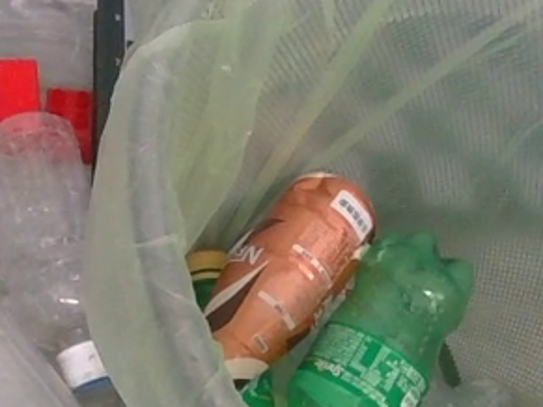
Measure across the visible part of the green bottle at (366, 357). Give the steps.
Actual size ≈ 5.8 cm
Edge pixels: (322, 331), (425, 391)
Apparent size = √((425 - 322)² + (391 - 331)²) = 119 px
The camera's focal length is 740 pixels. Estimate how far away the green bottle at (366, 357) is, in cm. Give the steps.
Depth = focal length · actual size / apparent size = 740 · 5.8 / 119 = 36.1 cm
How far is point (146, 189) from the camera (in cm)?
17.5
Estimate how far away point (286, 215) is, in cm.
38.9
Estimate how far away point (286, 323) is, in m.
0.364
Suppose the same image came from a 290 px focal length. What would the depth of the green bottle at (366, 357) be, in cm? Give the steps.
Depth = focal length · actual size / apparent size = 290 · 5.8 / 119 = 14.1 cm
